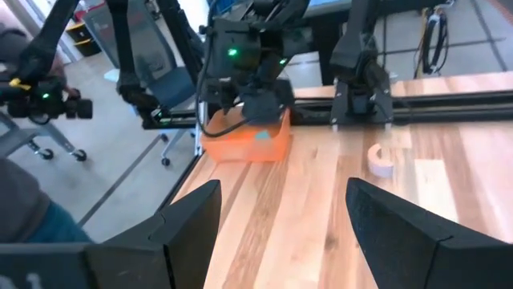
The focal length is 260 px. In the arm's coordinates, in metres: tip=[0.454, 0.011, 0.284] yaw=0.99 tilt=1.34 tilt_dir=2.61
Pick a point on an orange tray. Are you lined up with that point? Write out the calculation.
Orange tray: pixel (253, 144)
Going straight down, the gripper lands: below the image
Error right in the image ≈ -0.071 m
Error up in the image ≈ 0.365 m
Image right, in the arm's axes = (cos(yaw), sin(yaw)) = (cos(0.99), sin(0.99)) = (0.549, 0.836)
Image up, in the arm's axes = (-sin(yaw), cos(yaw)) = (-0.836, 0.549)
Move = error right × image right + error up × image up = -0.071 × (0.549, 0.836) + 0.365 × (-0.836, 0.549) = (-0.344, 0.141) m
Target = tip + move = (0.454, 0.011) + (-0.344, 0.141) = (0.110, 0.152) m
Length of the move = √((-0.344)² + 0.141²) = 0.372 m
Lined up (within 0.02 m)? 0.372 ≥ 0.02, so no
